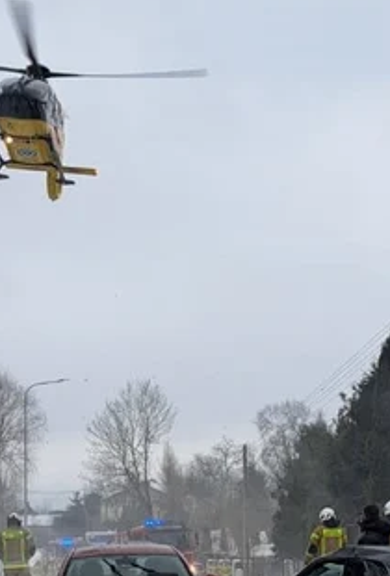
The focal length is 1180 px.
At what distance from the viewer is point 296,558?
5475 cm

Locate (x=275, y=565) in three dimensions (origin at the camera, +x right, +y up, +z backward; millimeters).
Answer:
(3852, -13134, -54858)

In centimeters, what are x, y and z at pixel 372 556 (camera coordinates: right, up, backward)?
(179, -270, -1169)

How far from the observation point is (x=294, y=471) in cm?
5715

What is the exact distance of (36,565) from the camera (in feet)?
146

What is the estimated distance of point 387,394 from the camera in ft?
152

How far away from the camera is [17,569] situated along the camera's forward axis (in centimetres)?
2058

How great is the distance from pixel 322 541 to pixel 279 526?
4037 cm

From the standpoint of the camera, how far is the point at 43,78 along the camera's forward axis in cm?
1923

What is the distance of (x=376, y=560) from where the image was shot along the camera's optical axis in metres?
11.6

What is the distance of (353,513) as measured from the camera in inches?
1833

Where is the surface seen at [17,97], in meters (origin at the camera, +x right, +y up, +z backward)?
(-2.77, 2.95, -18.67)

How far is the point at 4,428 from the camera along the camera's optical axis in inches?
2967
